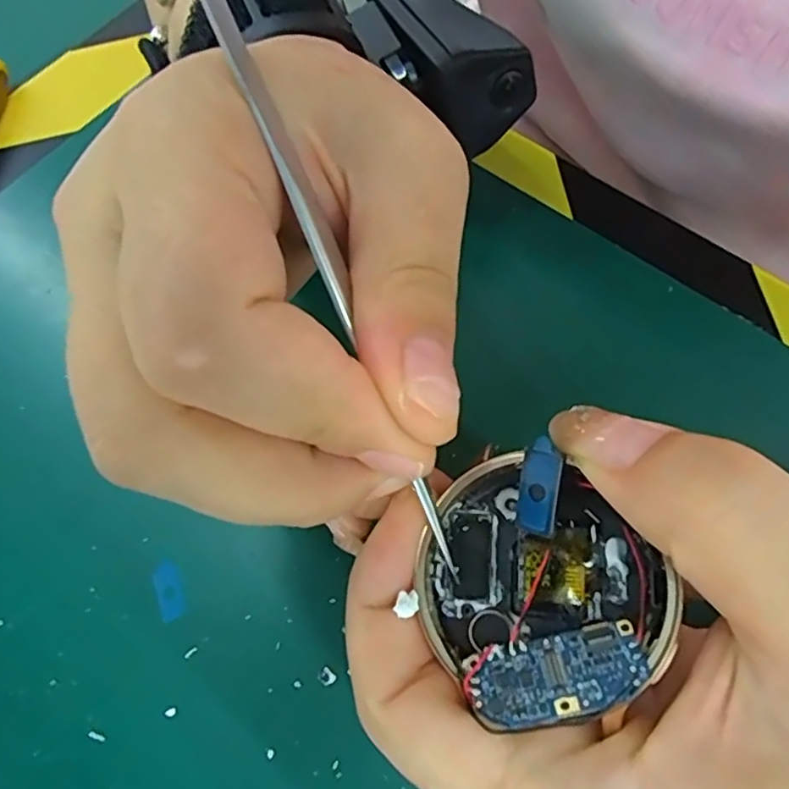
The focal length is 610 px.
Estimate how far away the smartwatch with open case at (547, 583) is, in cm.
10.7
